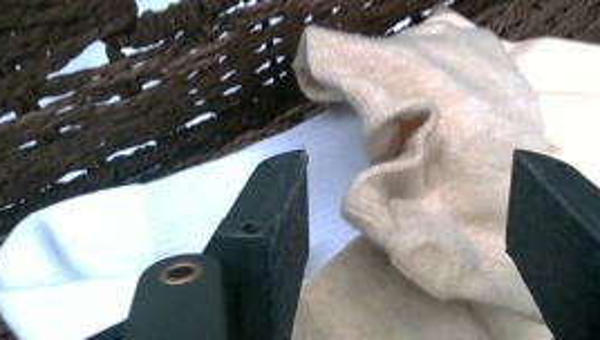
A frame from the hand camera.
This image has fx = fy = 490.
less depth (the beige sock @ 444,195 vs pixel 195,278) = Pixel 195,278
deeper object, the white cloth @ 108,238 vs pixel 578,21 = Pixel 578,21
pixel 229,52 camera depth = 0.170m
distance from camera to pixel 242,52 = 0.174m
nearer of pixel 36,260 and pixel 388,104 = Pixel 388,104
pixel 406,112 camera range = 0.127m
